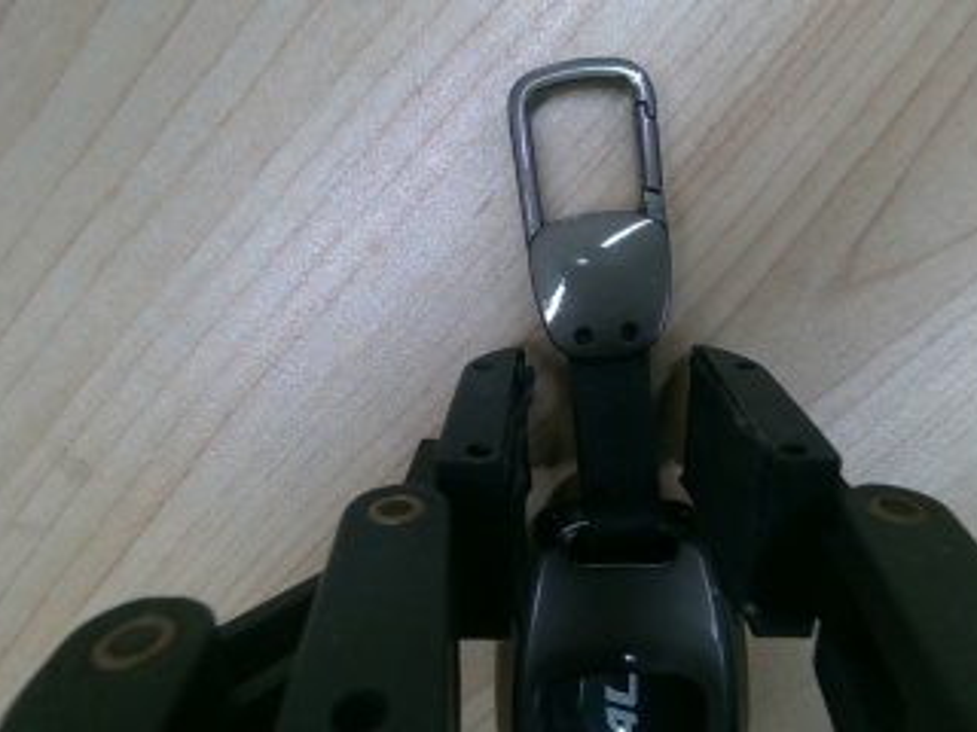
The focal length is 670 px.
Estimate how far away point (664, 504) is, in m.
0.091
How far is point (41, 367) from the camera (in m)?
0.113
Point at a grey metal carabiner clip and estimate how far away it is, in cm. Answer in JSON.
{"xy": [596, 251], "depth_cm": 8.3}
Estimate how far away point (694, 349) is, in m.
0.103
